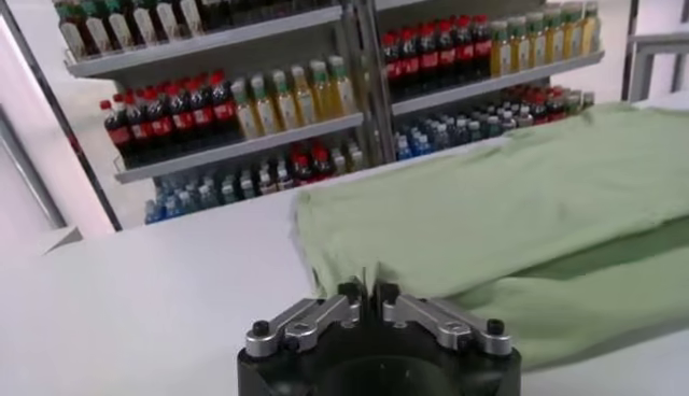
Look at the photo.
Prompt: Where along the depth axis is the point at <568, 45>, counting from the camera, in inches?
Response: Looks like 51.8 inches.

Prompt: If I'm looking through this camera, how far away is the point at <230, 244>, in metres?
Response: It's 0.405 metres away.

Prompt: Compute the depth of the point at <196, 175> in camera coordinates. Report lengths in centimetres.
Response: It's about 144.7 centimetres away.

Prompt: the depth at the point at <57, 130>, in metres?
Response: About 1.710 metres.

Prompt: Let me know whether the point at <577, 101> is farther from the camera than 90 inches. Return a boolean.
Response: false

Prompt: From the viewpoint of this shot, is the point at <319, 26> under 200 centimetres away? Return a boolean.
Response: true

